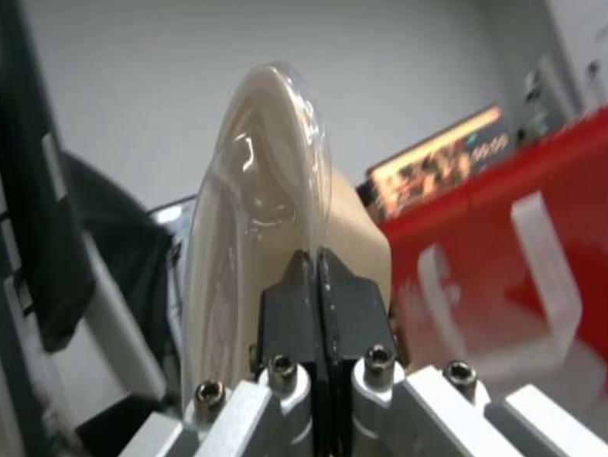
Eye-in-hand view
- the spot at pixel x=519, y=334 range from camera (inches): 13.0
- measured distance the spot at pixel x=532, y=374 to the spot at pixel x=421, y=357 (inches): 4.2
- the spot at pixel x=421, y=357 vs the spot at pixel x=493, y=211 closest: spot at pixel x=493, y=211
- camera-to-spot at pixel x=443, y=252 distance (inches): 14.2
- measured depth of the spot at pixel x=553, y=258 (inches): 12.2
- real distance the spot at pixel x=519, y=334 to the spot at pixel x=605, y=287 (inches): 2.6
- the spot at pixel x=605, y=287 depth (from camera) (inches): 11.7
- the spot at pixel x=532, y=374 depth (inches): 12.9
